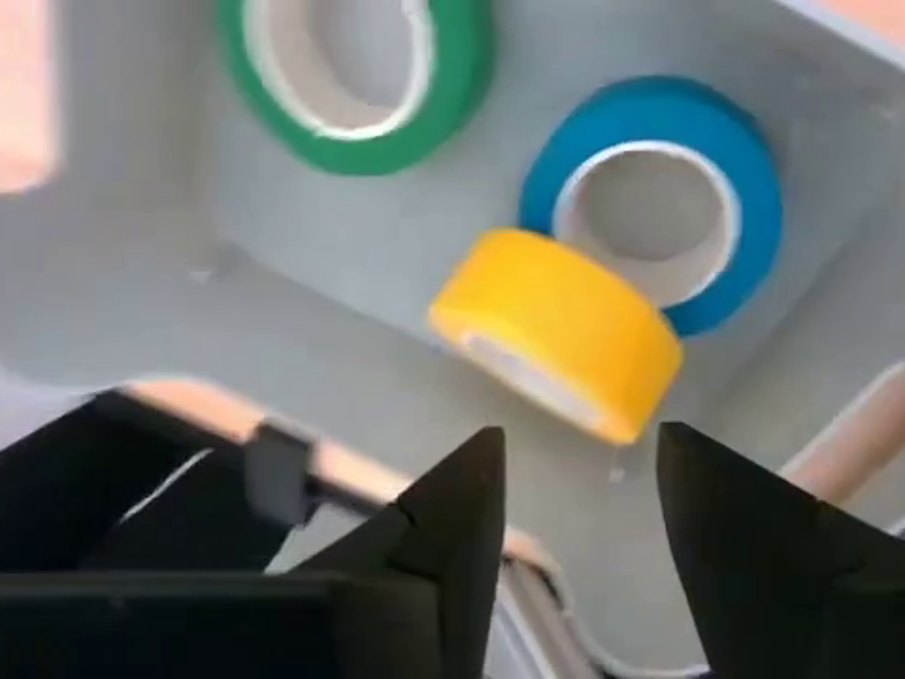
| gripper approach offset of the yellow tape roll @ (557,331) (centimetres) | 3.5 |
| the yellow tape roll @ (557,331) vertical displacement from end effector boresight, wrist camera (centimetres; count up as positive) | 0.9 |
| claw tip to the green tape roll @ (359,70) distance (centimetres) | 12.6 |
| the blue tape roll @ (657,189) from gripper fingertips (centimetres) | 8.9 |
